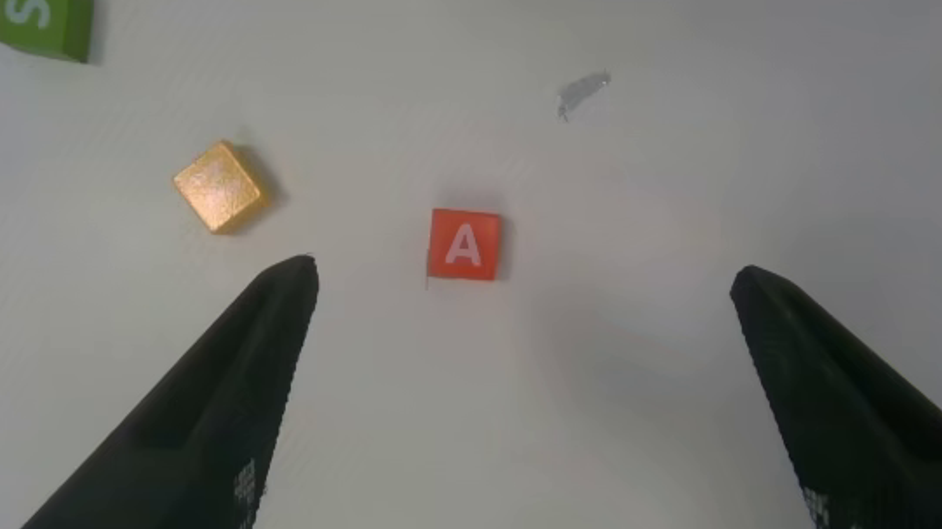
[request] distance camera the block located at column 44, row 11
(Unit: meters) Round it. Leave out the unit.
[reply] 0.23
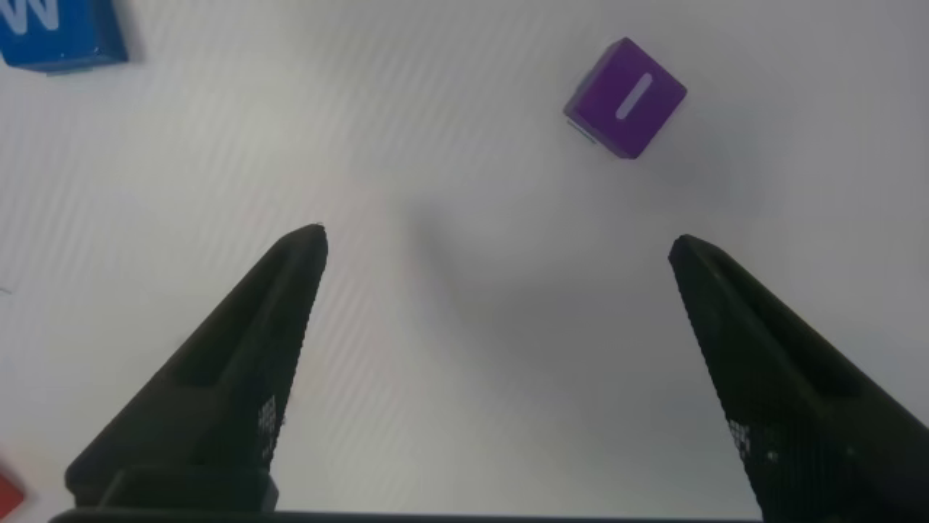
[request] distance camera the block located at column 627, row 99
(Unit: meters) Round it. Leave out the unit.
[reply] 0.16
